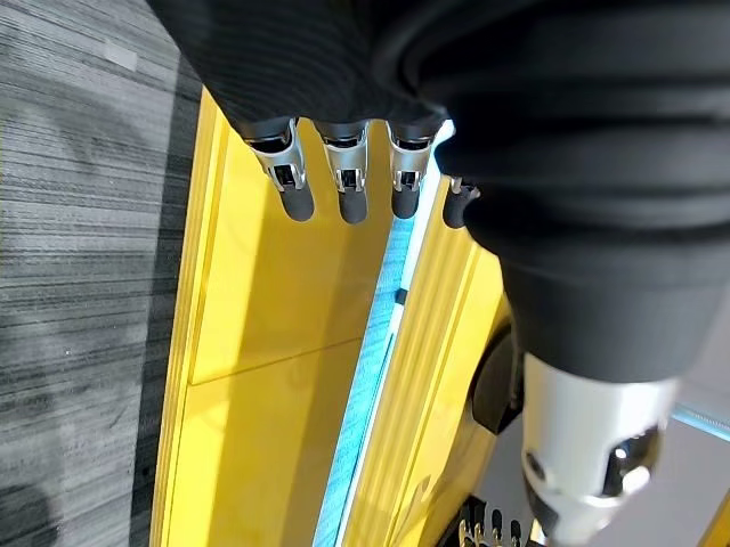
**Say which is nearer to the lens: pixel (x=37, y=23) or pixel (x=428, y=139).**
Pixel (x=428, y=139)

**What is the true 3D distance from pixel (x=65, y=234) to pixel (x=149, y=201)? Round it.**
12 centimeters

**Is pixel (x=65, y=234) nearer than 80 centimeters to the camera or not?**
Yes

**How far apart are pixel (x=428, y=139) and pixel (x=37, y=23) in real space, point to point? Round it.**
54 centimeters

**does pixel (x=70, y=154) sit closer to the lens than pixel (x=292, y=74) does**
No

